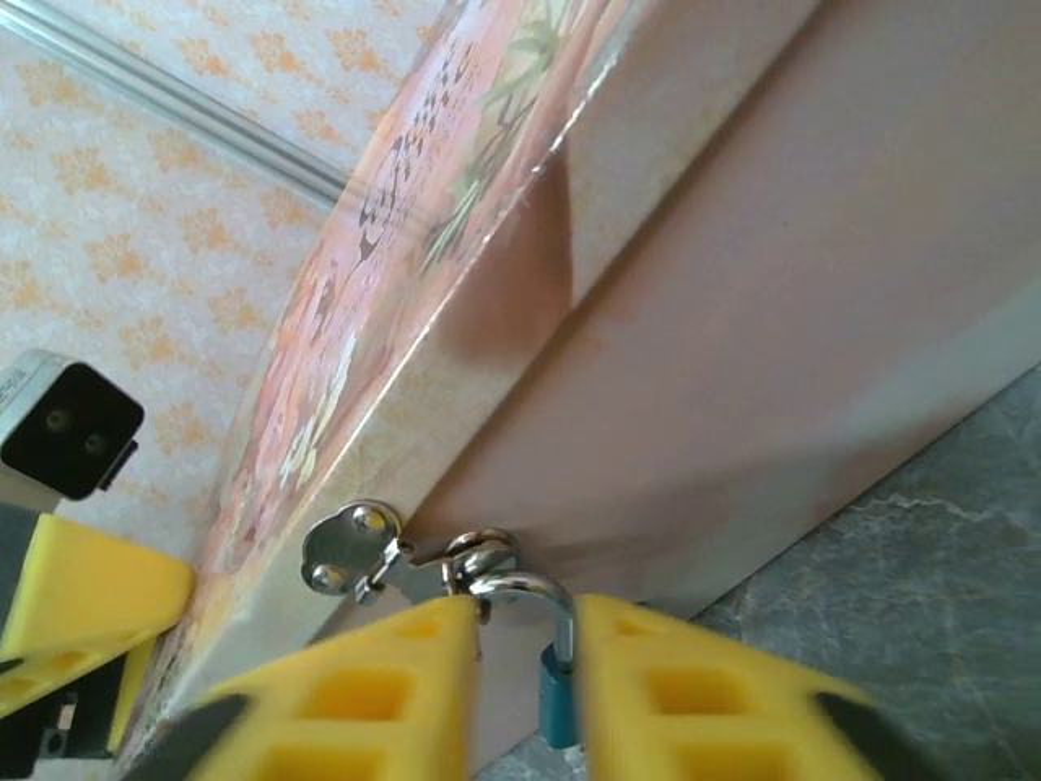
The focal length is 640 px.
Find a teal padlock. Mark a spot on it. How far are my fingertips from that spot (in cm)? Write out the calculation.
Where the fingertips would meet: pixel (529, 624), depth: about 9.3 cm
Teal padlock: pixel (558, 719), depth: about 10.3 cm
Ahead = object depth - fingertip depth = 10.3 - 9.3 = 1.0 cm
Right of the fingertips: about 0.5 cm
Down from the fingertips: about 1.9 cm
Distance = sqrt(ahead^2 + right^2 + down^2) = sqrt(1.0^2 + 0.5^2 + 1.9^2) = 2.2 cm
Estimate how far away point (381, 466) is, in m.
0.093
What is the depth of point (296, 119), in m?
0.703
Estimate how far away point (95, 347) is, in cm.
63.9
